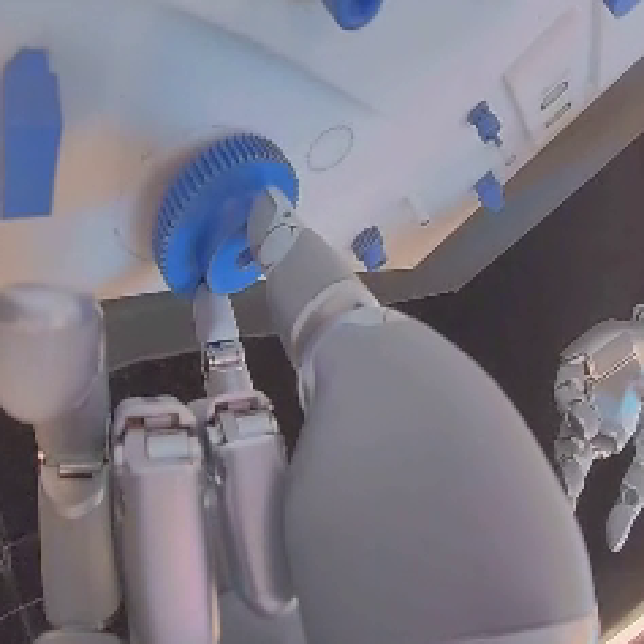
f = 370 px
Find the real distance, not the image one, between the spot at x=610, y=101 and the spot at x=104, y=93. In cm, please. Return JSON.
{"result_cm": 42.6}
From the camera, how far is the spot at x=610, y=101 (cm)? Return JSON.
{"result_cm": 28.4}
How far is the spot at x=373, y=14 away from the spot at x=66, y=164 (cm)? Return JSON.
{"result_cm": 9.0}
